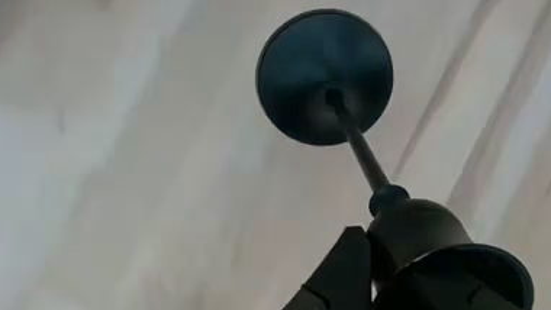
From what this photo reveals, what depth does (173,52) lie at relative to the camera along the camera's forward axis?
1.130ft

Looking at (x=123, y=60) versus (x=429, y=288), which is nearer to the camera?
(x=429, y=288)

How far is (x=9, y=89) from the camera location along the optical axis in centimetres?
34.3

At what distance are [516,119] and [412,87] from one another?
0.09m

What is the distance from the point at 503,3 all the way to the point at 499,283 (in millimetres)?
327

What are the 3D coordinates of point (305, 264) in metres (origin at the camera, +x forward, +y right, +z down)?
(0.346, 0.023, 0.081)

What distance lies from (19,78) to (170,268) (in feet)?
0.55

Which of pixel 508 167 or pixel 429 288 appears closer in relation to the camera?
pixel 429 288

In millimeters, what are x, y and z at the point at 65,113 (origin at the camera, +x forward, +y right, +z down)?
(344, -144, -29)

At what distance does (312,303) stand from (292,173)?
277 mm

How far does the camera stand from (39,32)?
34.3 cm

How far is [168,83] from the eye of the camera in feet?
1.13

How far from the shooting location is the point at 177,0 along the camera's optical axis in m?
0.34

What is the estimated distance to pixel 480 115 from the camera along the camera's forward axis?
34.7 cm

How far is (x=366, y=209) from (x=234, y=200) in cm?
9.7

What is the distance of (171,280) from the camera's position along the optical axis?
345 millimetres

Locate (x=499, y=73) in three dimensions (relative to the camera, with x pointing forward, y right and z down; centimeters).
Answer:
(34.7, 17.4, -6.4)

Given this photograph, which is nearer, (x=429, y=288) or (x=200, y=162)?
(x=429, y=288)

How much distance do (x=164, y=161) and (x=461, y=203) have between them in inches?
8.79

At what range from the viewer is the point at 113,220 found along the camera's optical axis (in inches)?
13.55

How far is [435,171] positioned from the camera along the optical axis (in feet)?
1.14
